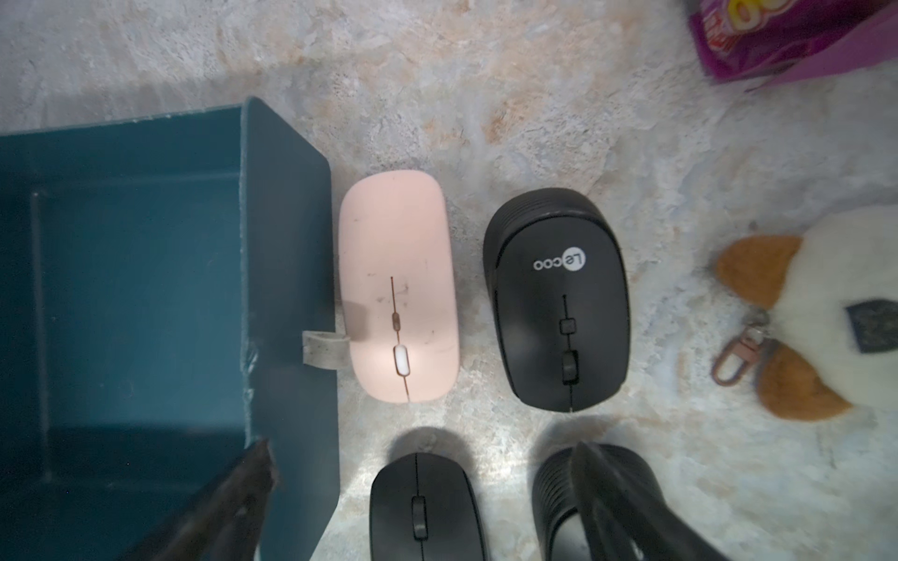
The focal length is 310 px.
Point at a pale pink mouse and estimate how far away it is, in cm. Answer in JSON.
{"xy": [398, 291], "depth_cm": 15.0}
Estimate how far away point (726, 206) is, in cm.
15.2
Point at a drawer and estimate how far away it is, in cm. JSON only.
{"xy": [136, 291], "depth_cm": 19.5}
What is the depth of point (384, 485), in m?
0.16
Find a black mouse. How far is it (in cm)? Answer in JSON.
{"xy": [558, 301], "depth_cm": 13.5}
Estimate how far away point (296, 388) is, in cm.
13.3
